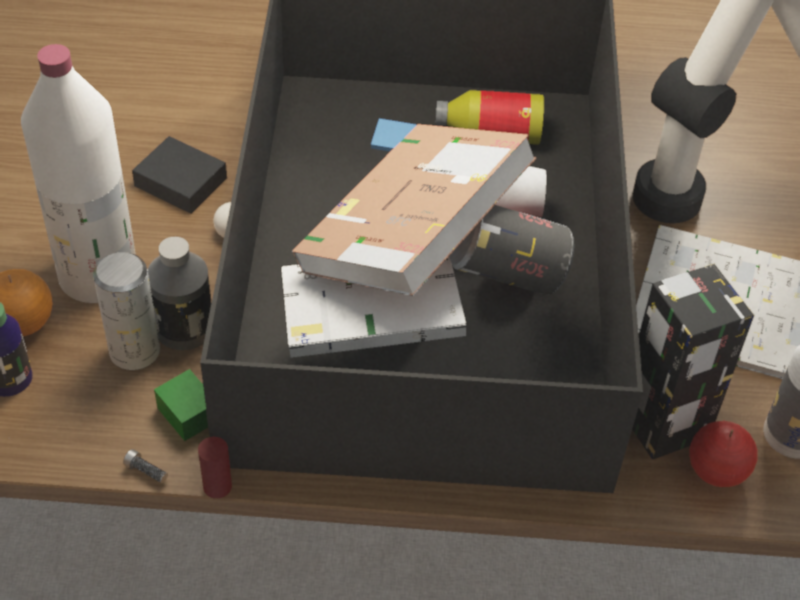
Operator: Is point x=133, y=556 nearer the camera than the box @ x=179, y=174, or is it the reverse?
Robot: box @ x=179, y=174
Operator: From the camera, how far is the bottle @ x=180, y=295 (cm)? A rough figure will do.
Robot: 138
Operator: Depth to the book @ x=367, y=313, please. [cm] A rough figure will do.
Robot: 133
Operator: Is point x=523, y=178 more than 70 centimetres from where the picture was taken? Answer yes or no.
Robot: Yes
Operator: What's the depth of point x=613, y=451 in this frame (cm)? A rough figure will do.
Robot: 129
